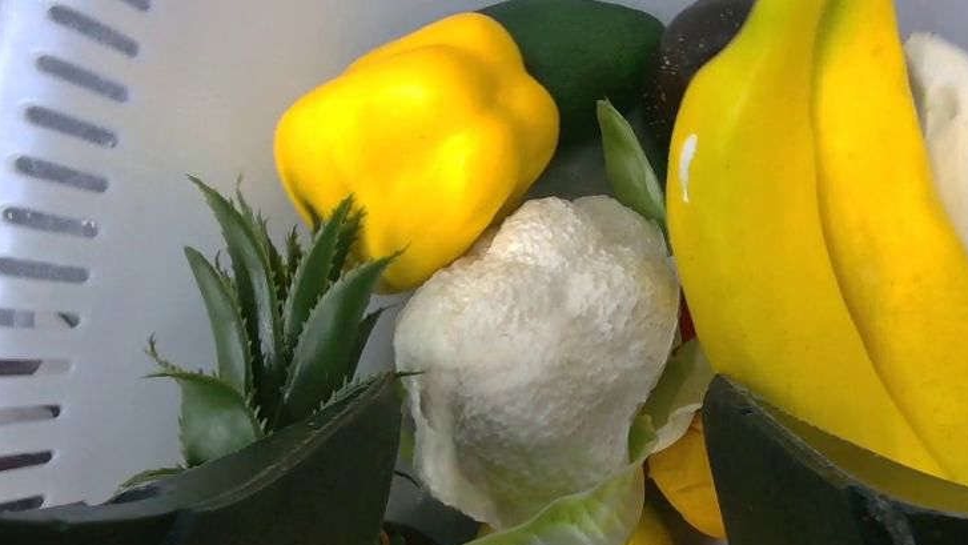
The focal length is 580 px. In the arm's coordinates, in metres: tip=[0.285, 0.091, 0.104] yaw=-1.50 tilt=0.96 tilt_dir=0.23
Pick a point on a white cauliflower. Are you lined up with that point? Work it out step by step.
White cauliflower: at (534, 329)
Where the gripper would land if lowered vertically: (551, 386)
Gap right in the picture ≈ -0.004 m
Gap up in the picture ≈ 0.015 m
Picture right, in the arm's axes = (cos(yaw), sin(yaw)) = (cos(-1.50), sin(-1.50)) = (0.071, -0.997)
Picture up, in the arm's axes = (-sin(yaw), cos(yaw)) = (0.997, 0.071)
Move = gap right × picture right + gap up × picture up = -0.004 × (0.071, -0.997) + 0.015 × (0.997, 0.071) = (0.015, 0.005) m
Goal = tip + move = (0.285, 0.091) + (0.015, 0.005) = (0.300, 0.096) m
Distance to move = √(0.015² + 0.005²) = 0.016 m
Lined up (within 0.02 m)? 0.016 < 0.02, so yes
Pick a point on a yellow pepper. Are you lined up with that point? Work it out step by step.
Yellow pepper: at (421, 136)
Where the gripper would land if lowered vertically: (551, 386)
Gap right in the picture ≈ -0.031 m
Gap up in the picture ≈ 0.065 m
Picture right, in the arm's axes = (cos(yaw), sin(yaw)) = (cos(-1.50), sin(-1.50)) = (0.071, -0.997)
Picture up, in the arm's axes = (-sin(yaw), cos(yaw)) = (0.997, 0.071)
Move = gap right × picture right + gap up × picture up = -0.031 × (0.071, -0.997) + 0.065 × (0.997, 0.071) = (0.063, 0.036) m
Goal = tip + move = (0.285, 0.091) + (0.063, 0.036) = (0.348, 0.127) m
Distance to move = √(0.063² + 0.036²) = 0.073 m
Lined up (within 0.02 m)? 0.073 ≥ 0.02, so no
